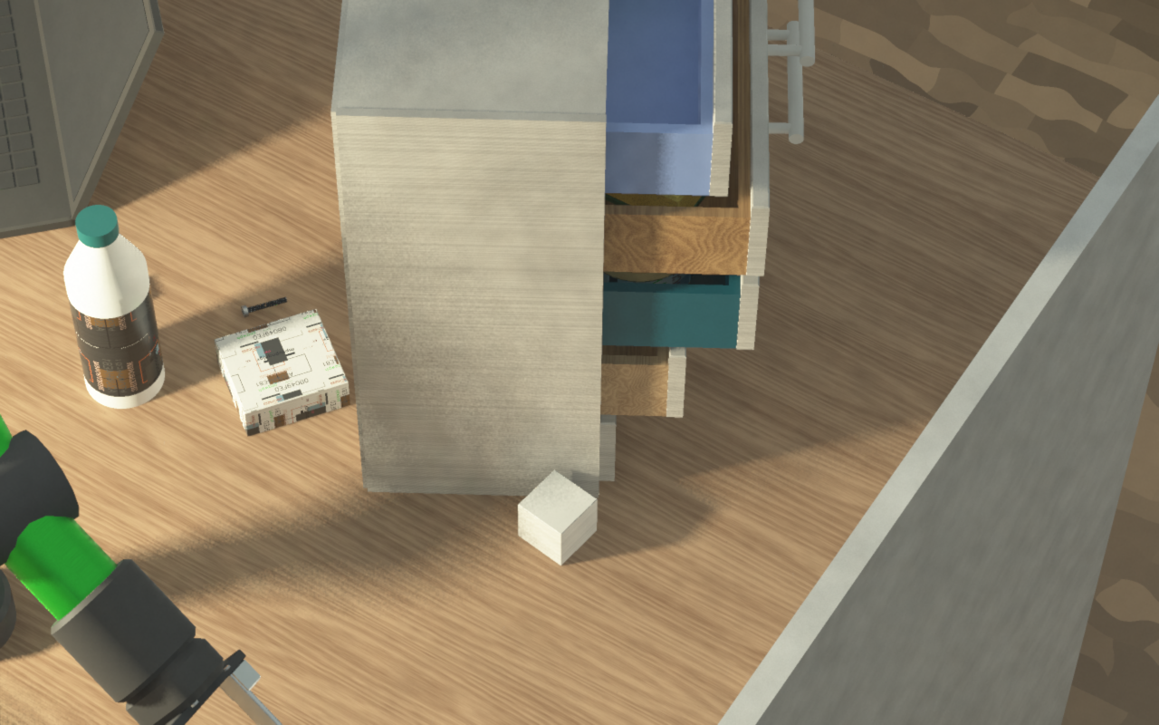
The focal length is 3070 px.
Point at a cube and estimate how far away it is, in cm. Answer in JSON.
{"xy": [557, 517], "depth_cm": 223.3}
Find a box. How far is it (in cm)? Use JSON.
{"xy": [282, 372], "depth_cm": 232.5}
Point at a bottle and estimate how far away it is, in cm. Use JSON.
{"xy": [113, 313], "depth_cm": 224.9}
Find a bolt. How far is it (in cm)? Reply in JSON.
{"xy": [262, 306], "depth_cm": 239.5}
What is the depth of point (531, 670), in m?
2.203
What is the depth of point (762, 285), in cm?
241.8
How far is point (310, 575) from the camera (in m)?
2.251
